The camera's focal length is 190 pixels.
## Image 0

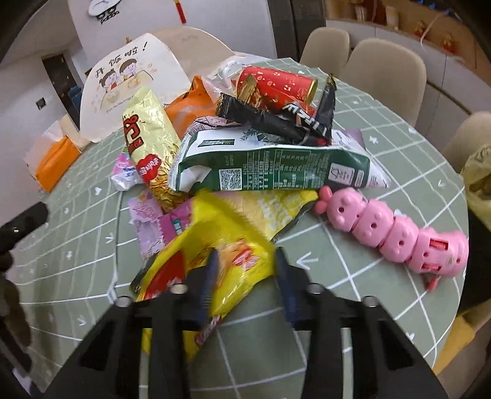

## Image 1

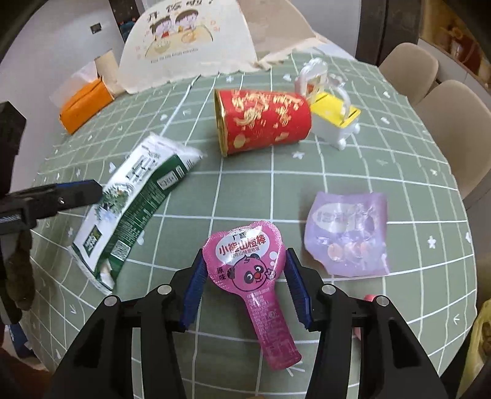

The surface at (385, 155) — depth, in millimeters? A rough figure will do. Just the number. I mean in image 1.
175

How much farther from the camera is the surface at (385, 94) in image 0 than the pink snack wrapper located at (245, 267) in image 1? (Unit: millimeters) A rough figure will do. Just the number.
426

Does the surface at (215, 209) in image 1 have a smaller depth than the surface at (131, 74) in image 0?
Yes

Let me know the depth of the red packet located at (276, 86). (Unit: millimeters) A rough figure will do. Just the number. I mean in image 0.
171

